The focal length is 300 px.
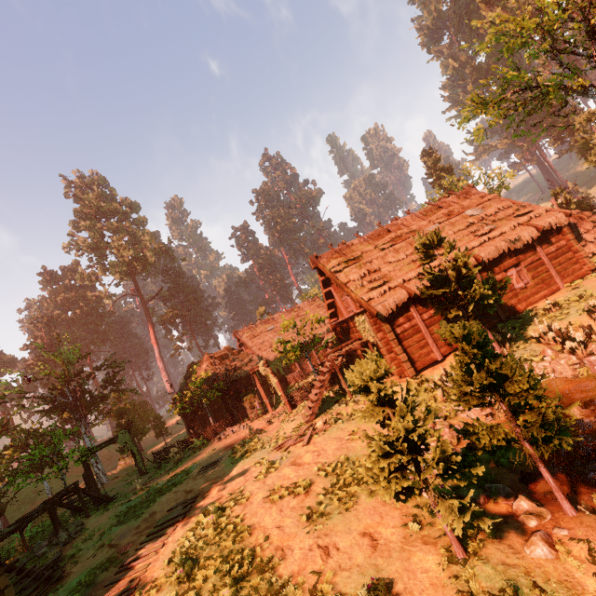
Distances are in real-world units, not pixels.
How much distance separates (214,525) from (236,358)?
19969 millimetres

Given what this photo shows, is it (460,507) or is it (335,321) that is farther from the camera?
(335,321)

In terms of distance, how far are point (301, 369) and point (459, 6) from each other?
3544 inches

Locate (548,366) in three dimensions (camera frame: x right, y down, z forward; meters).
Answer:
(9.03, 2.46, 10.72)

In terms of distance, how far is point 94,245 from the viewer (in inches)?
2360

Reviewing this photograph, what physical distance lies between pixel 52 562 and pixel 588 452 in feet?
61.4

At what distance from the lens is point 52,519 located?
1455cm

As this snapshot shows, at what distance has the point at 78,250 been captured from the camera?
55.7m

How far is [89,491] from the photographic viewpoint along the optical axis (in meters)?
17.3

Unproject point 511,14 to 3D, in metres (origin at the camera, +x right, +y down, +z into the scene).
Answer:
(42.09, -55.84, 58.69)

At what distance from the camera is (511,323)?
14.3 metres

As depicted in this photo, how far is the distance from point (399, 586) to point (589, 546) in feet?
9.69

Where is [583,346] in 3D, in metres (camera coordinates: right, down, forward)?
(9.71, 1.66, 10.13)

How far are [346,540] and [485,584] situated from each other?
2.82 m

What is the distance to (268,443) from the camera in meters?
14.2

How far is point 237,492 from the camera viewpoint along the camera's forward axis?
1086cm

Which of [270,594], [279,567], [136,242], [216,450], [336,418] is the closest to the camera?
[270,594]

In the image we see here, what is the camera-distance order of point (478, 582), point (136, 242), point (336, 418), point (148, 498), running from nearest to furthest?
1. point (478, 582)
2. point (336, 418)
3. point (148, 498)
4. point (136, 242)

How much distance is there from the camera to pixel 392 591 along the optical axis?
5035 millimetres

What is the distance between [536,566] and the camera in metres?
4.43

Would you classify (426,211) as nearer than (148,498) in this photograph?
No

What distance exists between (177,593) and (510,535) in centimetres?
711

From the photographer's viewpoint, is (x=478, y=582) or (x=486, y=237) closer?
(x=478, y=582)
